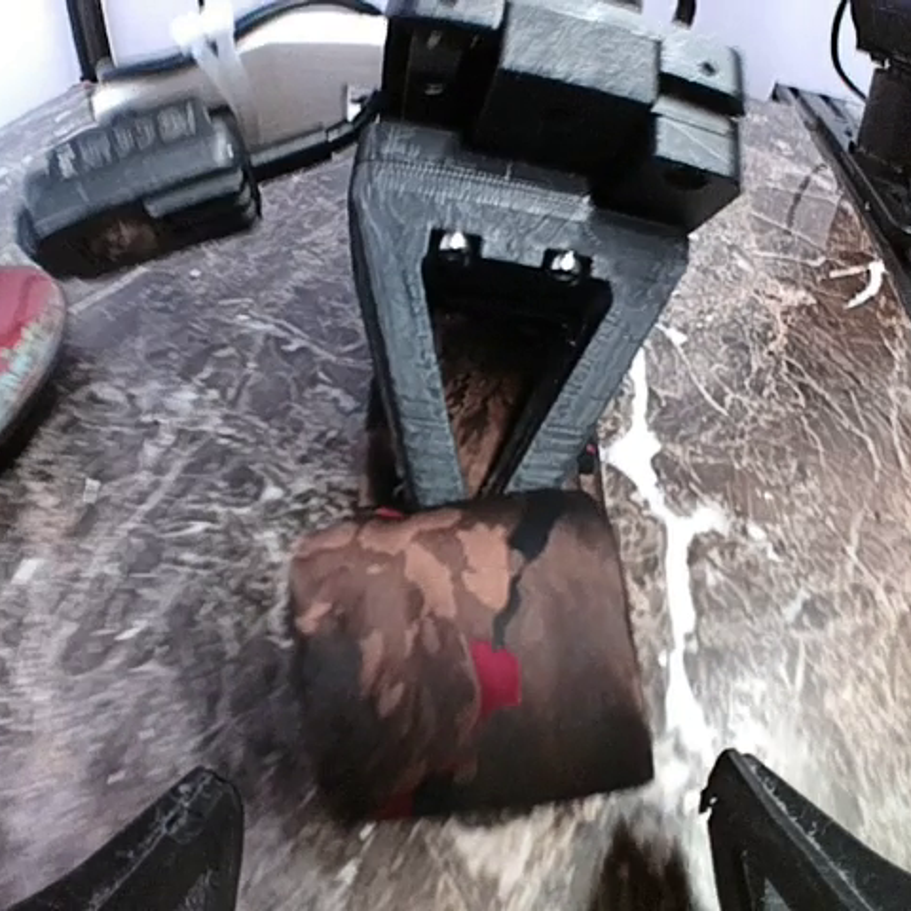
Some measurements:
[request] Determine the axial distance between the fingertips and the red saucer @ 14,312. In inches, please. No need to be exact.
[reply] approximately 6 inches
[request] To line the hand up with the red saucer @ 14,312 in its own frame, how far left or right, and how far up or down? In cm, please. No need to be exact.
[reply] left 17 centimeters and up 5 centimeters
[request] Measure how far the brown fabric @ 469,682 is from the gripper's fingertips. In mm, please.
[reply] approximately 31 millimeters
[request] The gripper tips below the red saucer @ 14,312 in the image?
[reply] yes
